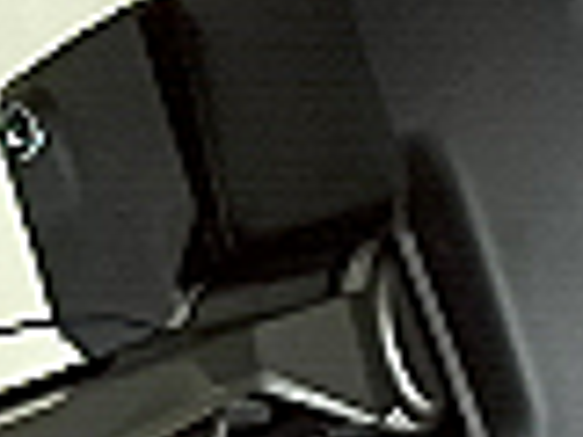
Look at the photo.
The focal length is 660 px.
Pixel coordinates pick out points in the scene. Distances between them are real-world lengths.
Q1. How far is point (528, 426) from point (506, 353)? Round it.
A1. 5 centimetres

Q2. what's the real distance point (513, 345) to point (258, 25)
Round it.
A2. 33 centimetres

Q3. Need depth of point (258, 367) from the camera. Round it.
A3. 40 centimetres

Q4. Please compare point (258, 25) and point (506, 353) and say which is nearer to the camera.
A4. point (506, 353)

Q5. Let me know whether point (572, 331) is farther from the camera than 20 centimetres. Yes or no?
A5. yes

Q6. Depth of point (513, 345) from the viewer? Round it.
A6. 43 centimetres

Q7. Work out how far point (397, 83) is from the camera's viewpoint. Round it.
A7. 44 centimetres

